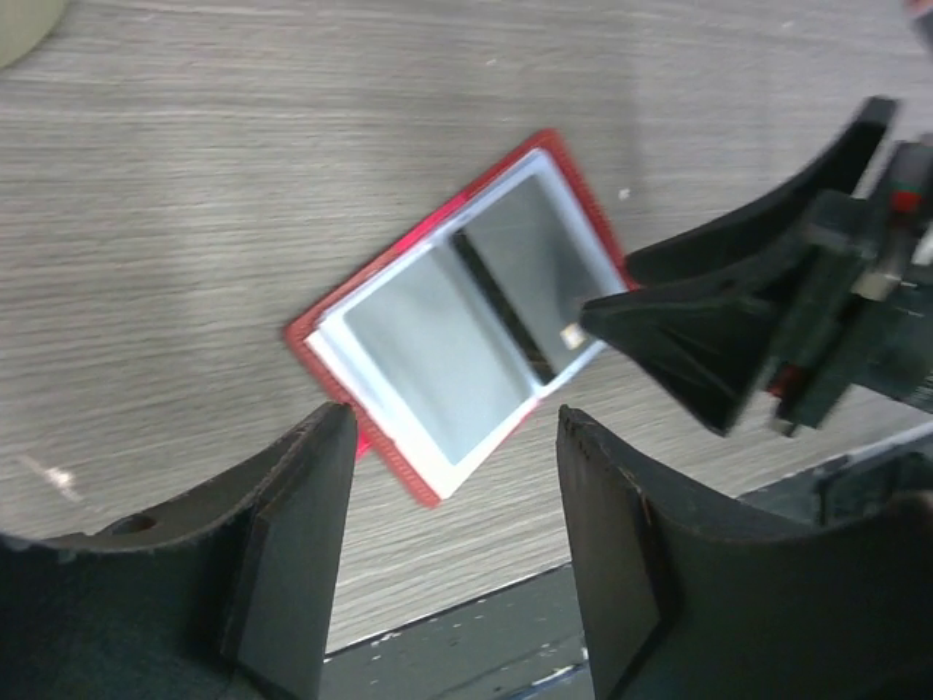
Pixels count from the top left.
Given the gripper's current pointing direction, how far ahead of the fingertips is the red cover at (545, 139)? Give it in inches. 6.8
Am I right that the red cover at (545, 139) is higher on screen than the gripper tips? yes
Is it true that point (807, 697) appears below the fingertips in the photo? yes
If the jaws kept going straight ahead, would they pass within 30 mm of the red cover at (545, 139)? no
